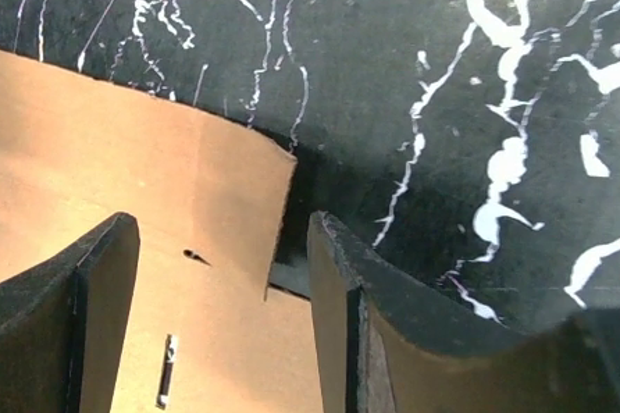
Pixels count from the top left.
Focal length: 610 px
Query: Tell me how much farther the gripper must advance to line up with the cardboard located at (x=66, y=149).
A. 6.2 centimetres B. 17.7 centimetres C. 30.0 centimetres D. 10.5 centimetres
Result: A
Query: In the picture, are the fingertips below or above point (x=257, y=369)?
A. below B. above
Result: B
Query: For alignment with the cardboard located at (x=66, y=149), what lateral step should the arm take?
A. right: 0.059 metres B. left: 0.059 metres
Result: B
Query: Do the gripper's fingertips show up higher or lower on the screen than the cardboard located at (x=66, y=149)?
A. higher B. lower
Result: B
